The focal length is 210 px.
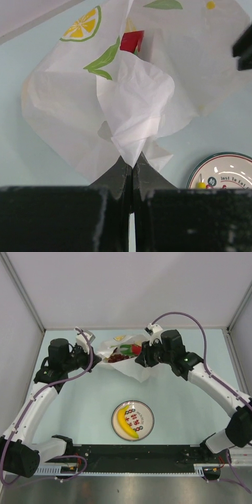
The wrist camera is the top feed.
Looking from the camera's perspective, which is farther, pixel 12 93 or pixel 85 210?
pixel 12 93

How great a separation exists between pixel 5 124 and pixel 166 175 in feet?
1.098

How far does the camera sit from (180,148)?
0.416m

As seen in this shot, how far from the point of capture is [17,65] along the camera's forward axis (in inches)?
18.25

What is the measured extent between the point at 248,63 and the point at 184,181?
0.864ft

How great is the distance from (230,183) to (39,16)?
58.9 centimetres

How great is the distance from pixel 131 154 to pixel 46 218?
81 millimetres

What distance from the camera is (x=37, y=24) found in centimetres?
51.4

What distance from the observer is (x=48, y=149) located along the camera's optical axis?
0.401 meters

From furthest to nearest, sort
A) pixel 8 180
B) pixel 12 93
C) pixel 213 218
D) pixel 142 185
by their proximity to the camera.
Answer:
pixel 12 93, pixel 8 180, pixel 142 185, pixel 213 218

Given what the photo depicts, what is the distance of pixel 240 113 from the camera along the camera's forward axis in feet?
1.475

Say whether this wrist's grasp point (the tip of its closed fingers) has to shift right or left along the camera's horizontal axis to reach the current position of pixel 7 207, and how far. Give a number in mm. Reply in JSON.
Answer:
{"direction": "left", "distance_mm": 24}

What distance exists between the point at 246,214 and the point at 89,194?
0.083ft

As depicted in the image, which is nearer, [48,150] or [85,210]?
[85,210]

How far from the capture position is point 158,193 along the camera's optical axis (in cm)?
3.5

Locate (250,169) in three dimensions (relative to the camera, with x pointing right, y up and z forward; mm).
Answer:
(248, -86, 396)

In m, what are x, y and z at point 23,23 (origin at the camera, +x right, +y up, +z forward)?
(-0.252, 0.251, 0.513)

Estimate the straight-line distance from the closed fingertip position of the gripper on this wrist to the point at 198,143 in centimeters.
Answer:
30.9

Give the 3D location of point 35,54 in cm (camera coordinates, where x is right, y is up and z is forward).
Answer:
(-20.6, 16.3, 47.6)

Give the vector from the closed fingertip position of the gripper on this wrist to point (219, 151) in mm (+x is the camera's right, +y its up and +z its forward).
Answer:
(189, -36, 268)

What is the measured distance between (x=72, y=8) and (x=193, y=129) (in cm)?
43.2

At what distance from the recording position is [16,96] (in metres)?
0.436

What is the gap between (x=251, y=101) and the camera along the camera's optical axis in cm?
46.2

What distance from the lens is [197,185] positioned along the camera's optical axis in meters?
0.379

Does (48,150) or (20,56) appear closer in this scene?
(48,150)

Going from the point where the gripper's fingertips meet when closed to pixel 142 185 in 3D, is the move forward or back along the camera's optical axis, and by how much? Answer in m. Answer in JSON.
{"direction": "back", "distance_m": 0.068}

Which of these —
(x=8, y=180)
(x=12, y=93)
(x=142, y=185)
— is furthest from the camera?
(x=12, y=93)
